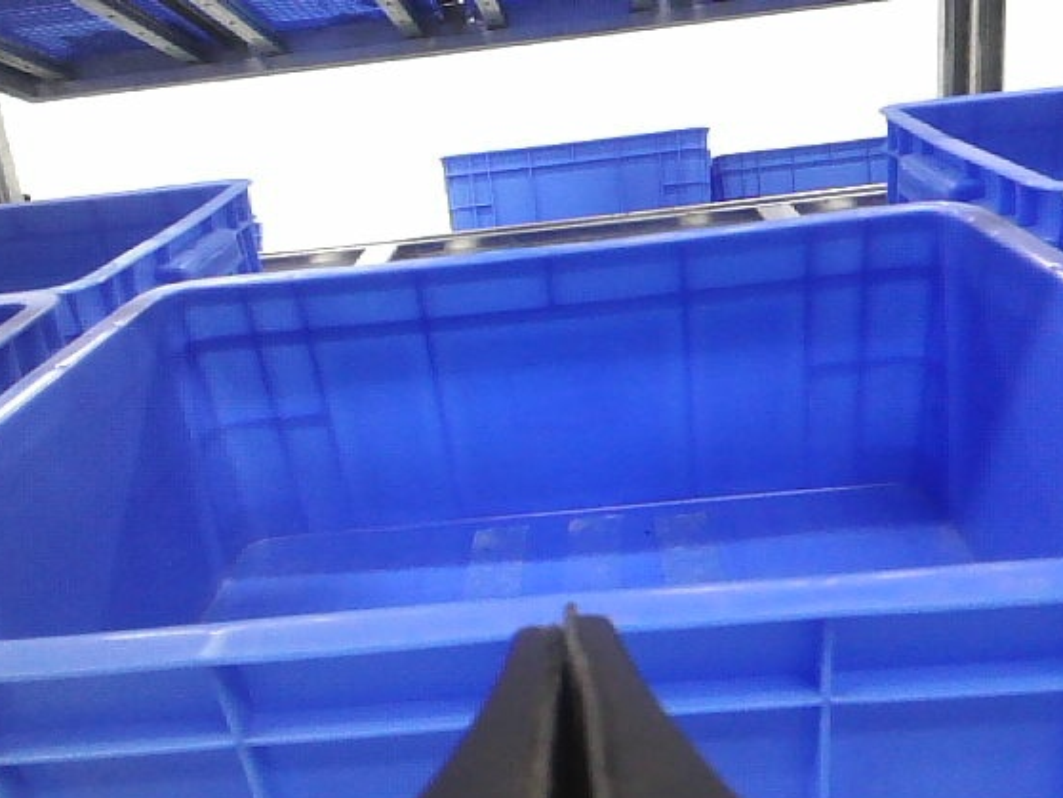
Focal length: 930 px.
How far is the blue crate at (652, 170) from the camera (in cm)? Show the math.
Actual span ≈ 40.1 cm
Edges: (448, 195), (709, 164)
Span in pixels = √((709 - 448)² + (195 - 164)²) = 263 px
Depth = focal length × actual span / span in pixels = 930 × 40.1 / 263 = 141.8 cm
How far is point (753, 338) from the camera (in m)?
0.493
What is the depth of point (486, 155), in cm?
142.5
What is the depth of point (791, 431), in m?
0.517
